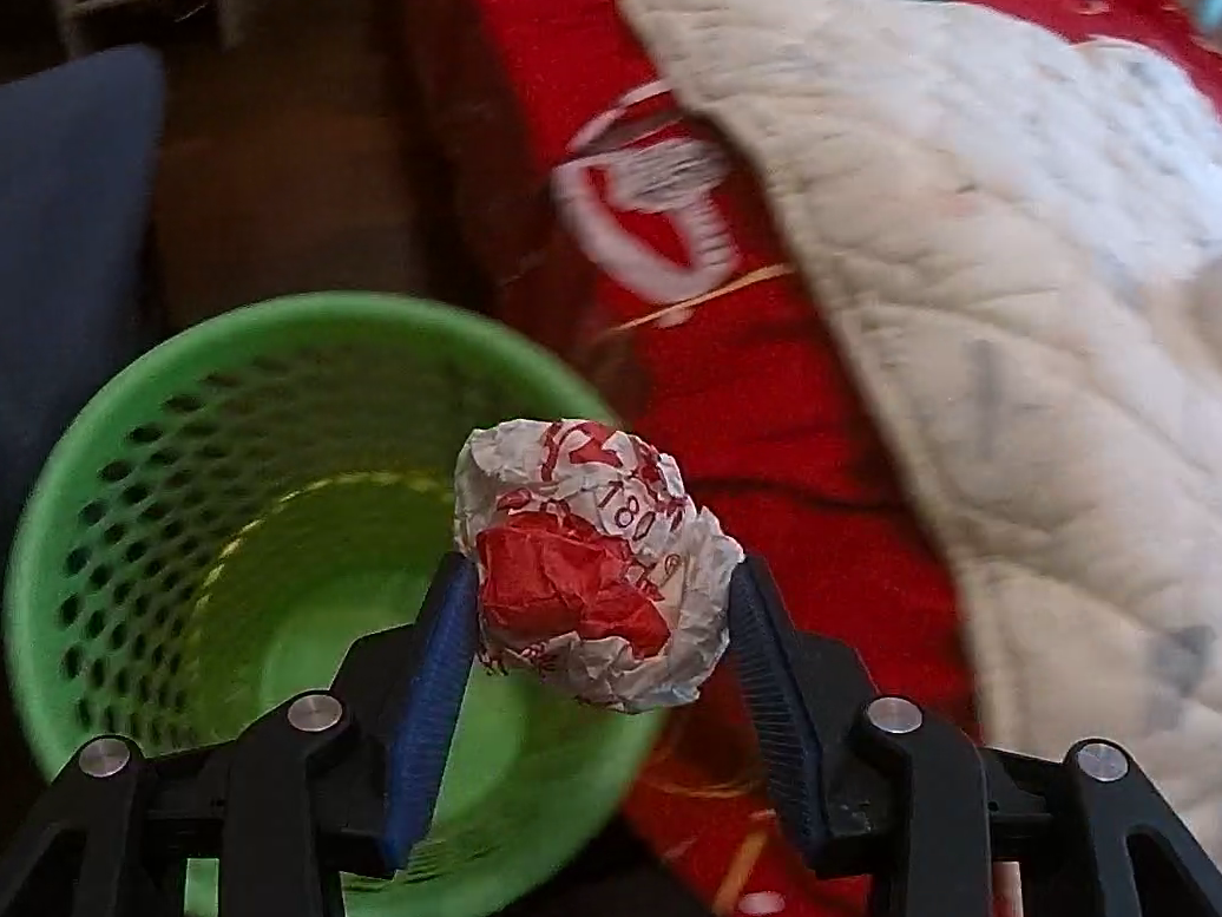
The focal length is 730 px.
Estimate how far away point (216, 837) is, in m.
0.061
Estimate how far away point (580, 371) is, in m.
0.399
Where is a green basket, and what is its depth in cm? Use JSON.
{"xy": [245, 504], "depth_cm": 37.3}
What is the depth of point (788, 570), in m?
0.270
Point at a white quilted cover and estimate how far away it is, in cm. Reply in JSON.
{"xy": [999, 205], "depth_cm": 29.2}
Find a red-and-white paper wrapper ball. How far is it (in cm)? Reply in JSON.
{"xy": [606, 568], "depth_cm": 11.2}
